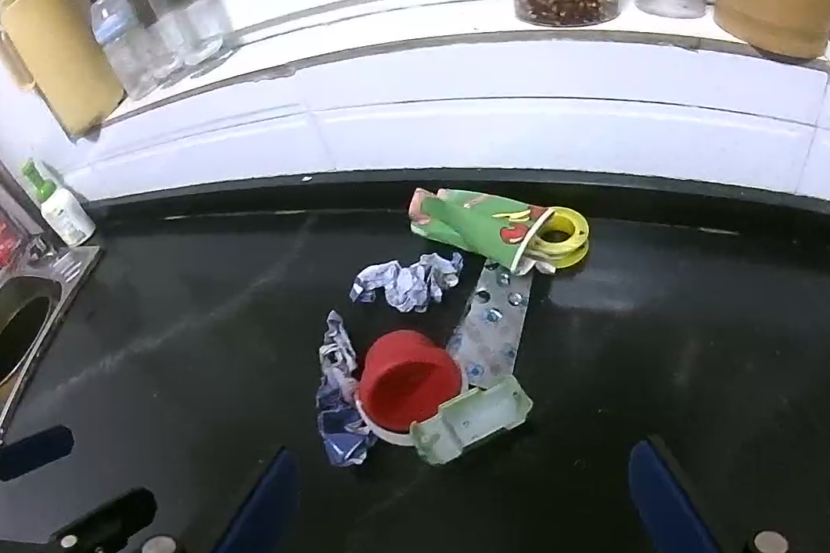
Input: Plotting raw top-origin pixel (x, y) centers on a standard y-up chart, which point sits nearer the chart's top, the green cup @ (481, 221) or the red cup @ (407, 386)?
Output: The red cup
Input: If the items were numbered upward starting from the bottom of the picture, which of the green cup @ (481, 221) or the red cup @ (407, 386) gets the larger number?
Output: The green cup
